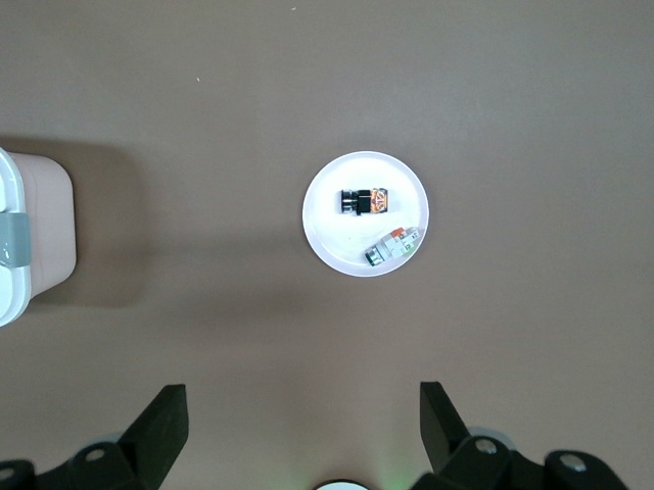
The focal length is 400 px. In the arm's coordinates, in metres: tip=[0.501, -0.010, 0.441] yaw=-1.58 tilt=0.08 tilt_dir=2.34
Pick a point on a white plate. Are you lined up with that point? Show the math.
White plate: at (339, 237)
Where the gripper would land: (336, 235)
Offset right in the picture ~ 0.004 m
Offset up in the picture ~ -0.003 m
Picture right, in the arm's axes = (cos(yaw), sin(yaw)) = (cos(-1.58), sin(-1.58)) = (-0.009, -1.000)
Picture up, in the arm's axes = (-sin(yaw), cos(yaw)) = (1.000, -0.009)
Move = offset right * picture right + offset up * picture up = 0.004 * (-0.009, -1.000) + (-0.003) * (1.000, -0.009) = (-0.003, -0.004) m
Goal = tip + move = (0.501, -0.010) + (-0.003, -0.004) = (0.498, -0.014) m
Distance to move = sqrt((-0.003)**2 + (-0.004)**2) = 0.005 m
Lined up (within 0.02 m)? 0.005 < 0.02, so yes
